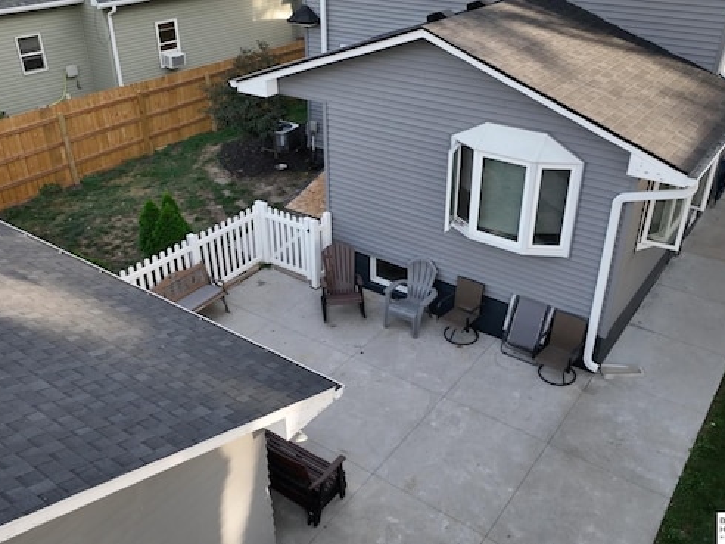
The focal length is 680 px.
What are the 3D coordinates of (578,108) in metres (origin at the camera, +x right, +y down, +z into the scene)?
(2.47, -1.87, 7.73)

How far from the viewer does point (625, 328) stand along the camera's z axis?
33.8ft

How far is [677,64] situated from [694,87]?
608 mm

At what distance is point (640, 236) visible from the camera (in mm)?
9038

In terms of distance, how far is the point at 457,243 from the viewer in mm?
9960

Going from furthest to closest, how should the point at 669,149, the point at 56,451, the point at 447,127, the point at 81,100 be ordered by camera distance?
the point at 81,100 → the point at 447,127 → the point at 669,149 → the point at 56,451

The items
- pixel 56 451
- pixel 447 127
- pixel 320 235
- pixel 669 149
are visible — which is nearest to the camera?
pixel 56 451

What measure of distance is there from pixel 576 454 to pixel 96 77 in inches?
679

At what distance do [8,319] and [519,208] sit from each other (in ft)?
20.1

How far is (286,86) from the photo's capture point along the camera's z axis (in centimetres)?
1020

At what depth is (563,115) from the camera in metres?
7.87

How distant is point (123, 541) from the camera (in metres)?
4.94

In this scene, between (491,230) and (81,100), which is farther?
(81,100)

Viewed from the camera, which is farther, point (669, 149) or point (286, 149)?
point (286, 149)

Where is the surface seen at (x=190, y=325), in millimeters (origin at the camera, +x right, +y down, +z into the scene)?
(-1515, 468, 5979)

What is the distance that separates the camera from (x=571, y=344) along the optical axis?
369 inches

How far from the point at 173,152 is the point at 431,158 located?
32.0 feet

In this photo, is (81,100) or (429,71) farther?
(81,100)

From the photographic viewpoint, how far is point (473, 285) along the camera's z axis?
10.00 m

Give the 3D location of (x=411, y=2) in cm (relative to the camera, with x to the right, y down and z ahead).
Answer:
(90, -490, 1227)

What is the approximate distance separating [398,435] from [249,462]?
2974 millimetres

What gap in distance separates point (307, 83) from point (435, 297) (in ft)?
12.3

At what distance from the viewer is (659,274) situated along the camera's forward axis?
11.5 metres
